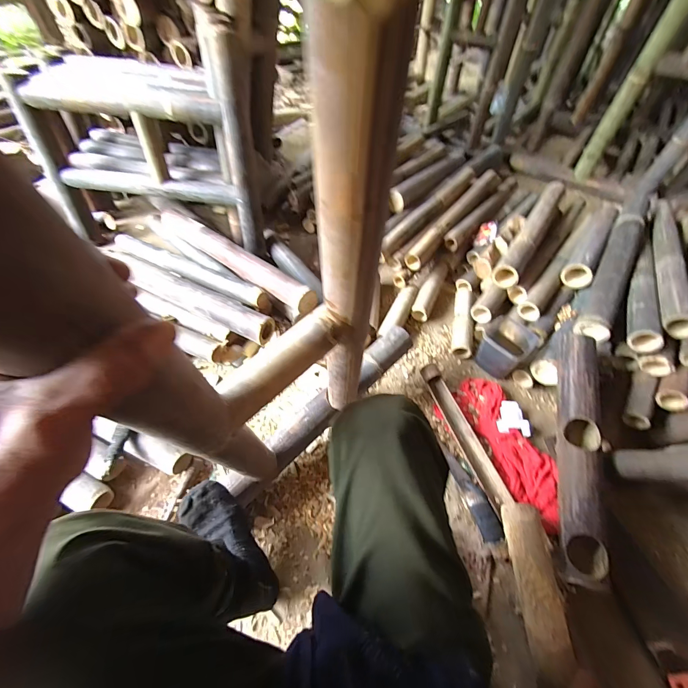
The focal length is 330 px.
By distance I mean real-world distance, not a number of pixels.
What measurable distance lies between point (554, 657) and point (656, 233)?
1111 mm

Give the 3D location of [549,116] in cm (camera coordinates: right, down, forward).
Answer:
(87.1, -96.2, 140.4)

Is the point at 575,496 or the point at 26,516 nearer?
the point at 26,516

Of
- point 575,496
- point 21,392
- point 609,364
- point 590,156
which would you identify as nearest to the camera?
point 21,392

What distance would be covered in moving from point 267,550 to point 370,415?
1.476 ft

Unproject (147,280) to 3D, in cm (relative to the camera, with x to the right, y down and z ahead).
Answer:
(-54.4, -17.6, 91.5)

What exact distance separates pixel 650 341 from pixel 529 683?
0.700m

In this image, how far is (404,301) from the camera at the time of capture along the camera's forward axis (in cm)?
100.1

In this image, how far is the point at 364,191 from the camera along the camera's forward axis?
0.243 metres

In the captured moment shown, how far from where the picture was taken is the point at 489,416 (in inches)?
32.11

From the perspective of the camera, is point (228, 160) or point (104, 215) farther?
point (104, 215)

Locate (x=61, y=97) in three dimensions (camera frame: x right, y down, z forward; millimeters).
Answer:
(-739, -645, 867)

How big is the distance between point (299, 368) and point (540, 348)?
0.712 metres

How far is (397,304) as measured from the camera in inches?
39.47

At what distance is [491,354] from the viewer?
2.763 ft

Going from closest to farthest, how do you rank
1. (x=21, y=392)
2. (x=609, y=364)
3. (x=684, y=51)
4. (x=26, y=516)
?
1. (x=21, y=392)
2. (x=26, y=516)
3. (x=609, y=364)
4. (x=684, y=51)

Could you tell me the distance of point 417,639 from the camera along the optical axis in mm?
342

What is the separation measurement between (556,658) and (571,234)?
111.8 cm

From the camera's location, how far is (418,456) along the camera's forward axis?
388mm

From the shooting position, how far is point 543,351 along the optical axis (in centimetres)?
82.1

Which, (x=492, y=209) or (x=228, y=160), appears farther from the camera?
(x=492, y=209)

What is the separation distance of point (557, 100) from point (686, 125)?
444 mm

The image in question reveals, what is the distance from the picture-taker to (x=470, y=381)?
0.887m
